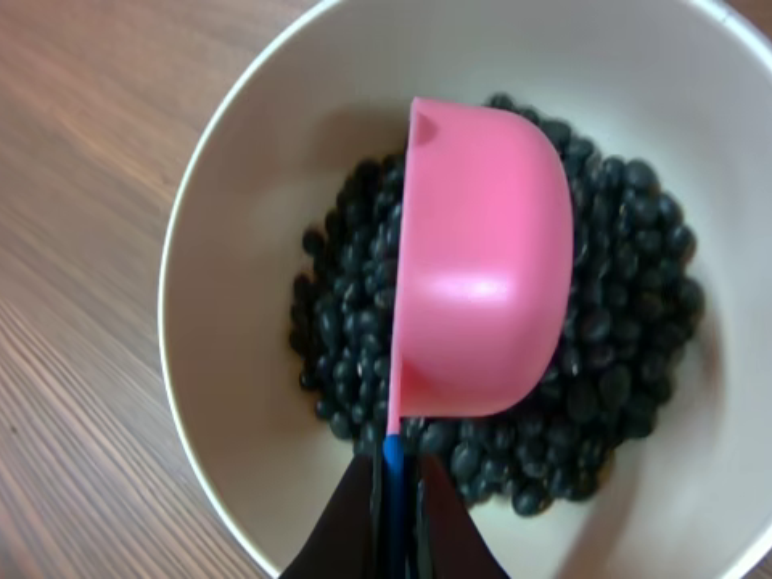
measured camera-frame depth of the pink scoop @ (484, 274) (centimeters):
9
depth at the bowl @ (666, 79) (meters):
0.13
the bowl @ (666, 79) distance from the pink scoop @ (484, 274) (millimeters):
77
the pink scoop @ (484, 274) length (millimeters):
64
